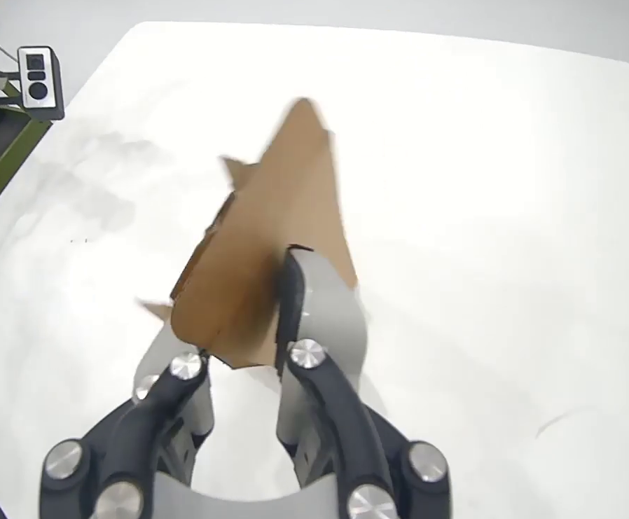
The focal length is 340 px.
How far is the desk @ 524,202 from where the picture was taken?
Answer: approximately 10.4in
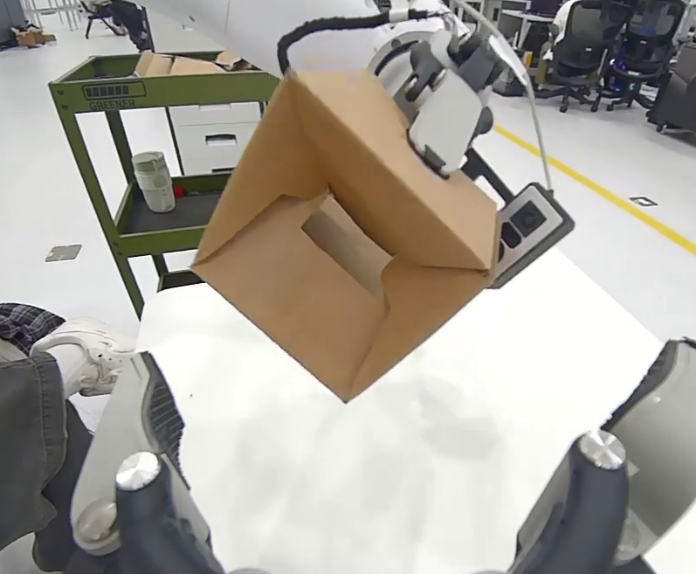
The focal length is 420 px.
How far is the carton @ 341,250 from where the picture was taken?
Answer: approximately 6.7in
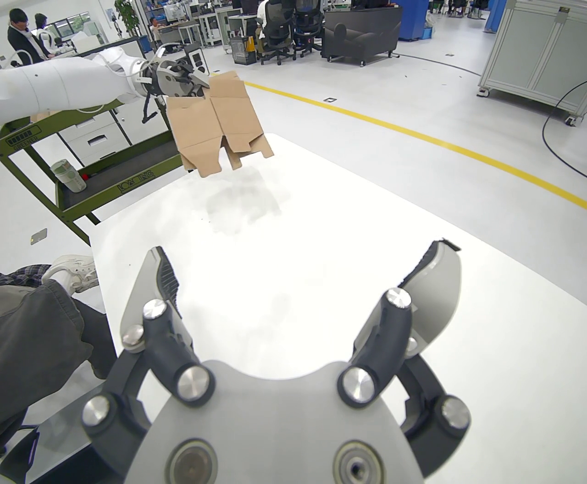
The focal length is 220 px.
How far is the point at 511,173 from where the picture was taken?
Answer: approximately 52.7in
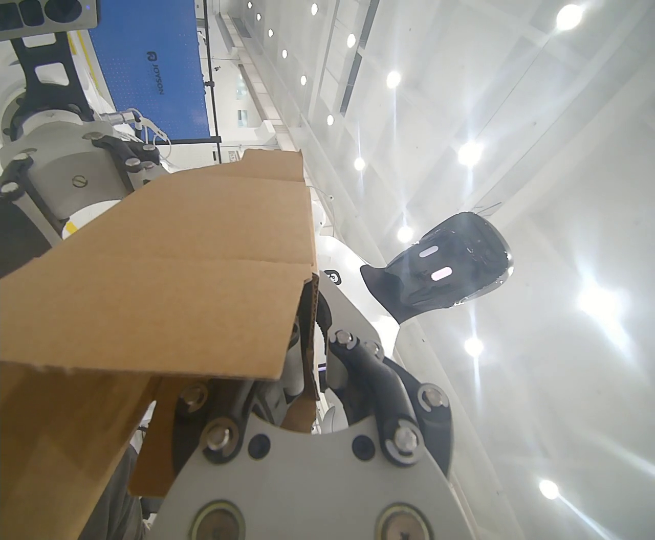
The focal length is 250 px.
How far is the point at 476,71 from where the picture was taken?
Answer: approximately 134.8in
